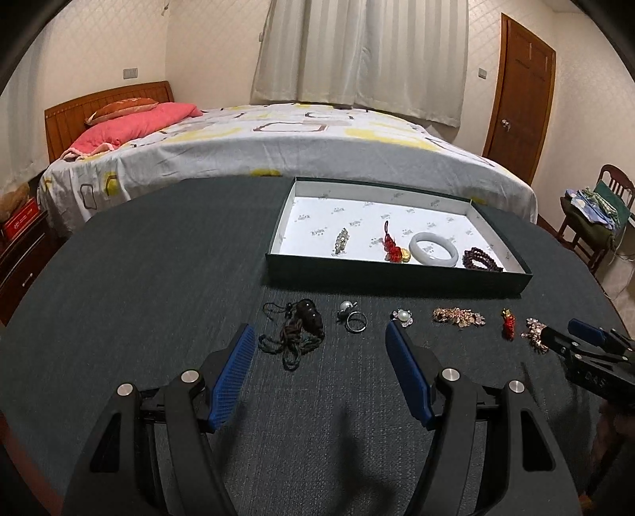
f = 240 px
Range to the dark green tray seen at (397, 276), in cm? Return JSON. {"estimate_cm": 22.9}
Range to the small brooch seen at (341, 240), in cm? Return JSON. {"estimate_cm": 29.6}
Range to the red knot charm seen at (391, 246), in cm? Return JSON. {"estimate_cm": 28.7}
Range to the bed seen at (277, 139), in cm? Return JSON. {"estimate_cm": 52.3}
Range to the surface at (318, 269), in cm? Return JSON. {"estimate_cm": 22.7}
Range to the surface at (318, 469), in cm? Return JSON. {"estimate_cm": 11.5}
